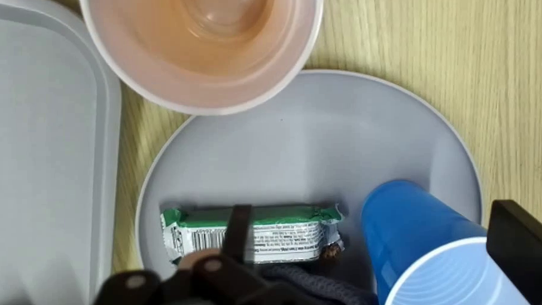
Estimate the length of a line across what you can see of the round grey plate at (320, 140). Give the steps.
Actual size ~ 24.1 cm
Opposite edges: (149, 169), (479, 184)
Size in the image = sqrt((479 - 149)**2 + (184 - 169)**2) = 330 px
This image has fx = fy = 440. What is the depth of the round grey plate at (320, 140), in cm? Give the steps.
Distance from the camera = focal length * actual size / size in the image = 440 * 24.1 / 330 = 32.1 cm
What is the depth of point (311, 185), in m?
0.331
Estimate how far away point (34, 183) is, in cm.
31.4
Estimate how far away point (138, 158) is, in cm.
31.6
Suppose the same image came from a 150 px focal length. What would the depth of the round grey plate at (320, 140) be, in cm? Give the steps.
Distance from the camera = focal length * actual size / size in the image = 150 * 24.1 / 330 = 11.0 cm
